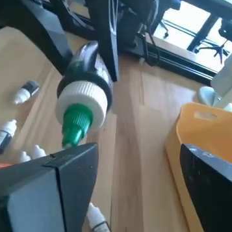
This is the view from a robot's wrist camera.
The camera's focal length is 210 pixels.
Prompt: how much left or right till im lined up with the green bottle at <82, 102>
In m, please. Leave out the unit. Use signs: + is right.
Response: -0.031

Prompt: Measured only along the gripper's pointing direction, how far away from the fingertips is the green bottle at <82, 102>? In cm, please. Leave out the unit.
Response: 0.8

